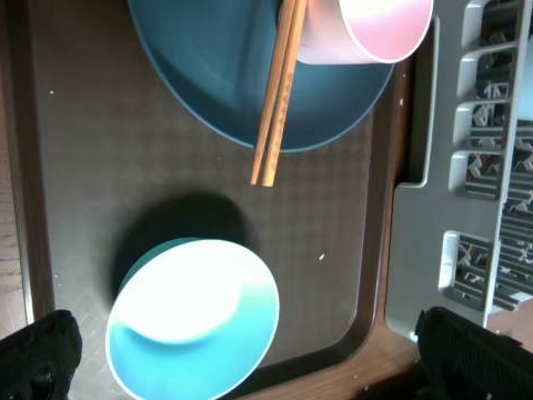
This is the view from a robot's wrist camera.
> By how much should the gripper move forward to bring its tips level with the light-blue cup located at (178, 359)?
around 12.3 cm
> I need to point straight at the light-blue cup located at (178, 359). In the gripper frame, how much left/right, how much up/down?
left 5.1 cm / down 15.8 cm
